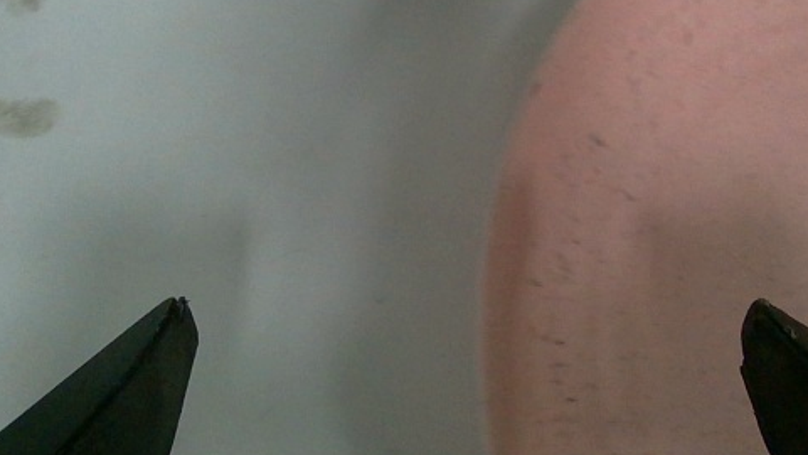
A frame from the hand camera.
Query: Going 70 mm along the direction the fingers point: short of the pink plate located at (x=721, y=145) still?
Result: No.
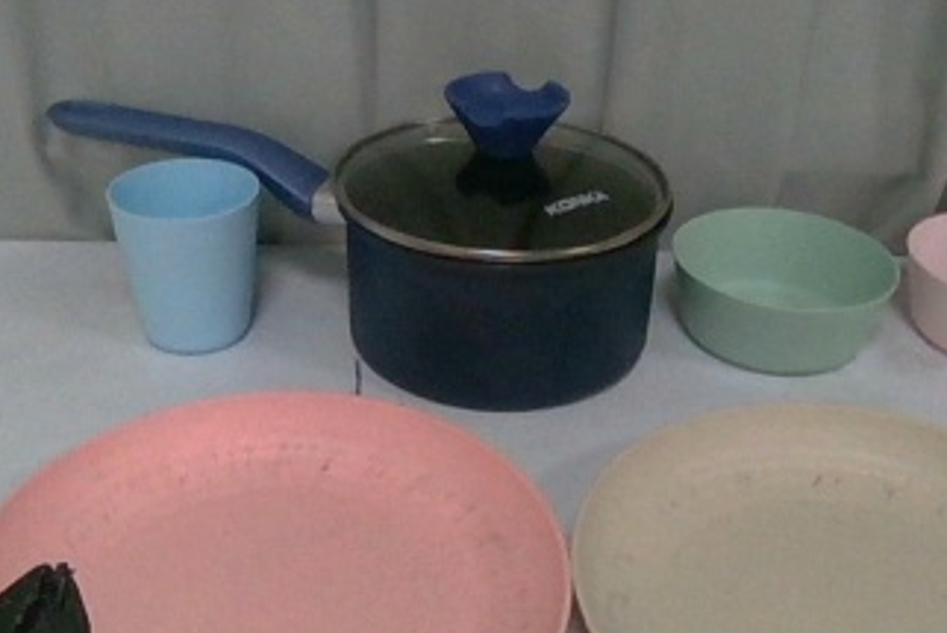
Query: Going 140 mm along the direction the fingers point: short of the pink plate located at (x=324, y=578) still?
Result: Yes.
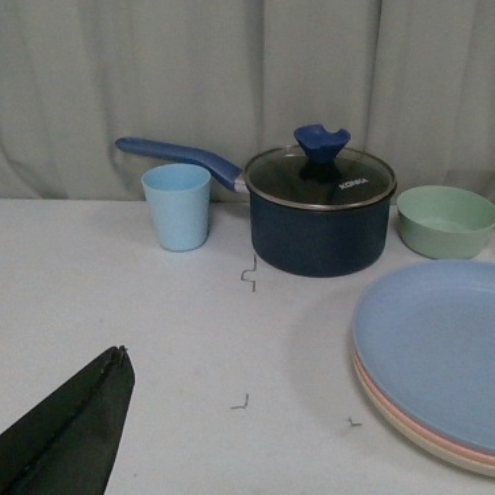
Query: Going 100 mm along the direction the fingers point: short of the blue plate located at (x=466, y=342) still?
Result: Yes.
